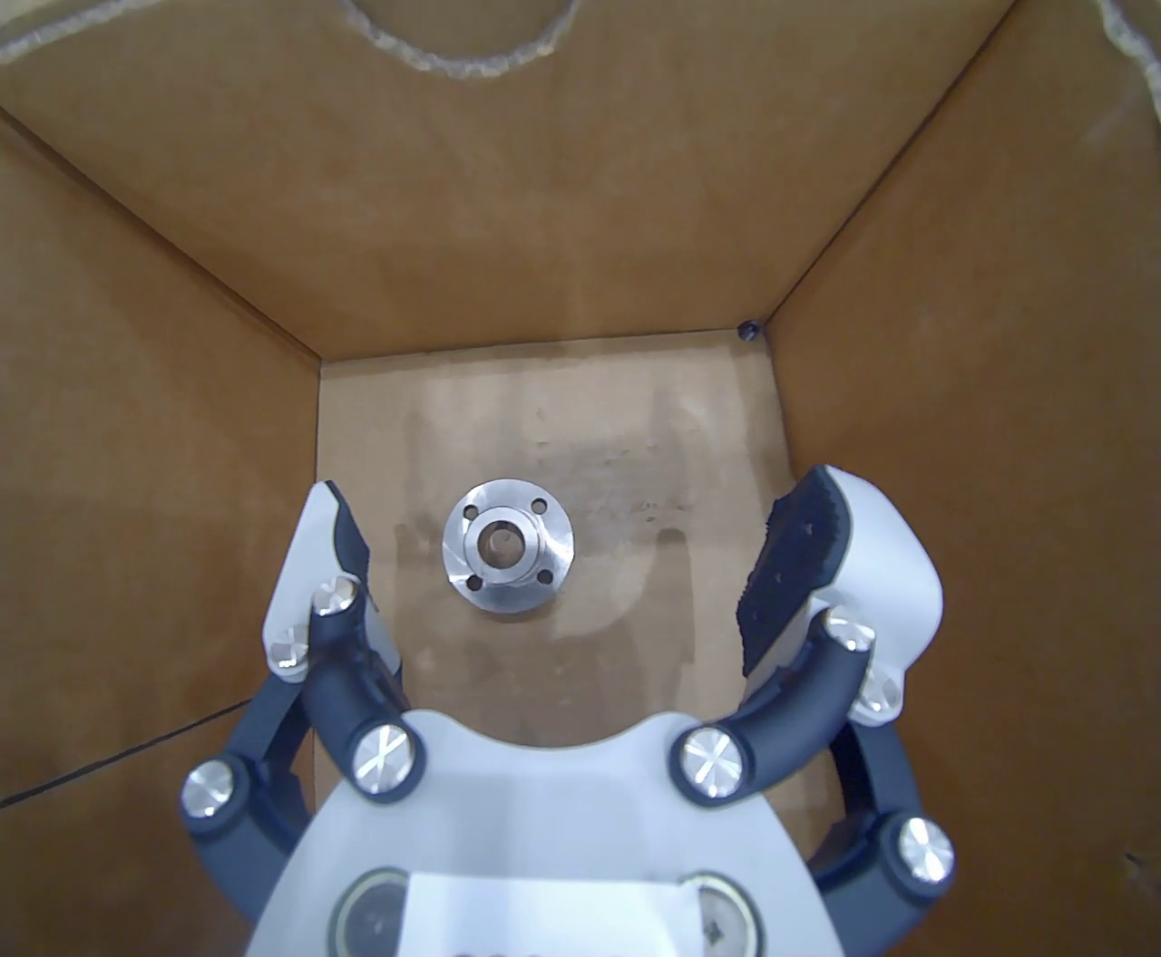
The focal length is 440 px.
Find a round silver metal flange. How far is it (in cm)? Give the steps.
Location: (505, 536)
Edges: (508, 478), (508, 613)
Span in the image = 613 - 478 = 135 px
Real span ≈ 5.6 cm
Distance = focal length × real span / span in the image = 440 × 5.6 / 135 = 18.3 cm
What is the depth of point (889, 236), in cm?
12.0
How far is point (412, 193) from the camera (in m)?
0.118
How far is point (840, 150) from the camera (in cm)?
10.9
